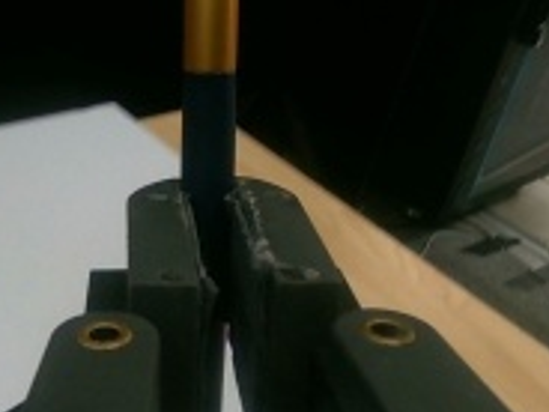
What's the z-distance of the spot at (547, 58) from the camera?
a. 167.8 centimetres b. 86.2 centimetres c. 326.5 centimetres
a. 167.8 centimetres
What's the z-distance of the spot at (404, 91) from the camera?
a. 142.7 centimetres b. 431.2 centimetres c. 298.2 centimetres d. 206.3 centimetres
a. 142.7 centimetres
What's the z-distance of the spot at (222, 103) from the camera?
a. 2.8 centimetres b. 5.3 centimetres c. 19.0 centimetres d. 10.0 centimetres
d. 10.0 centimetres
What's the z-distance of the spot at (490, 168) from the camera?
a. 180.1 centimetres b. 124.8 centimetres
a. 180.1 centimetres
